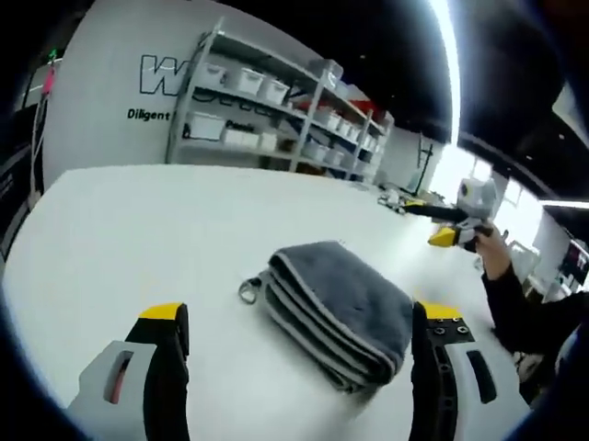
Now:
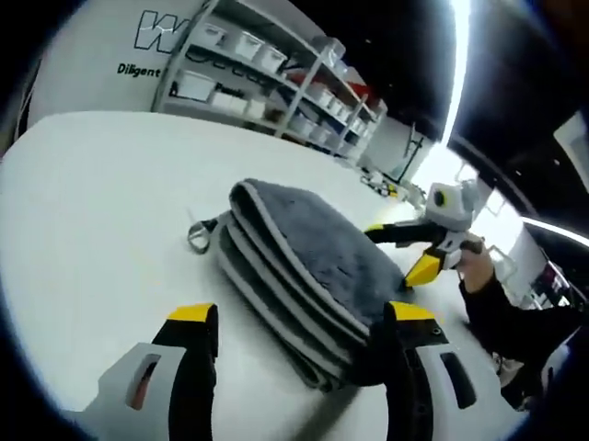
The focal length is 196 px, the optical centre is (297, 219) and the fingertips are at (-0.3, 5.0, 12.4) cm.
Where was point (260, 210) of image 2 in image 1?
[293, 274]
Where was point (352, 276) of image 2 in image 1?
[364, 310]
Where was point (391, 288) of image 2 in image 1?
[400, 314]
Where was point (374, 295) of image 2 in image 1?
[383, 322]
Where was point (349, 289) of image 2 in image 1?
[362, 321]
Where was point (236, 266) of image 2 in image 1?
[280, 312]
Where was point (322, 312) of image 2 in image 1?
[344, 340]
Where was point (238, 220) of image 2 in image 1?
[277, 280]
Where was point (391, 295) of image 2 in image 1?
[400, 319]
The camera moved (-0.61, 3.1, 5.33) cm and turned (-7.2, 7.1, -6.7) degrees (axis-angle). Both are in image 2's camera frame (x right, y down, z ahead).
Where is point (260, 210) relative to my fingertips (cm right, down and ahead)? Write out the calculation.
Match in image 1: (293, 274)
Lens distortion: small
With the camera's turn undone = (293, 274) rotated by (7.2, -7.1, 6.7) degrees = (264, 246)
Parallax in y = 246 − 210 = 36 px
Pixels from centre = 246 − 219 = 27 px
Depth = (focal length × move down − pixels from centre × move ahead) ÷ parallax = (196 × 3.1 − 27 × 5.33) ÷ 36 = (607.6 − 143.91) ÷ 36 = 463.69 ÷ 36 = 12.9 cm
Right of the camera = (x − centre x) × depth ÷ focal length = (260 − 297) × 12.9 ÷ 196 = -2.4 cm
Down from the camera = (y − centre y) × depth ÷ focal length = (210 − 219) × 12.9 ÷ 196 = -0.6 cm
Offset = (right, down, depth) − fingertips = (-2.4, -0.6, 12.9) − (-0.3, 5.0, 12.4) = (-2.1, -5.6, 0.5) cm
If I closed now, would that point be between the fingertips? no
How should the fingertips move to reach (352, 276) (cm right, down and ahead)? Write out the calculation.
Match in image 1: (364, 310)
Lens distortion: too large to triangulate
Depth ≈ 14.4 cm
Right of the camera ≈ 4.2 cm
Down from the camera ≈ 4.4 cm
Offset = (right, down, depth) − fingertips = (4.2, 4.4, 14.4) − (-0.3, 5.0, 12.4) = (4.5, -0.6, 2.0) cm
If I closed now, would that point be between the fingertips? no
